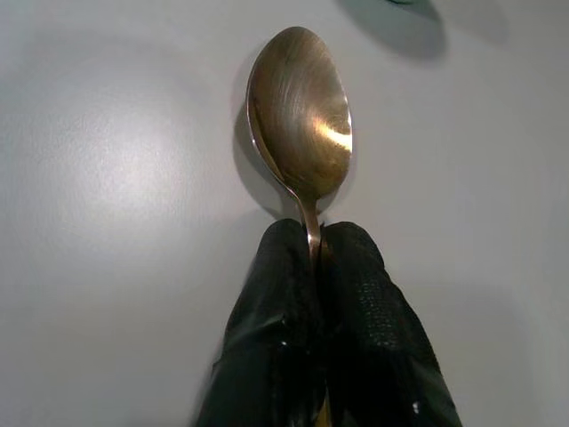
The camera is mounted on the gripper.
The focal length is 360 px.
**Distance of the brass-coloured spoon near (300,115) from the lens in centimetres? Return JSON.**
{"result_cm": 11.4}

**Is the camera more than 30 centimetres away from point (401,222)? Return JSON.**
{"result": false}

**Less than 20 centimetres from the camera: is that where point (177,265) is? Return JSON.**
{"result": true}

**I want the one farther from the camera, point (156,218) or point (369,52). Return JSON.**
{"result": "point (369,52)"}

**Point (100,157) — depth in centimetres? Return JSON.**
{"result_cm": 9.7}

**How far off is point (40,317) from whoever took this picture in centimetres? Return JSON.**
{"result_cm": 8.1}

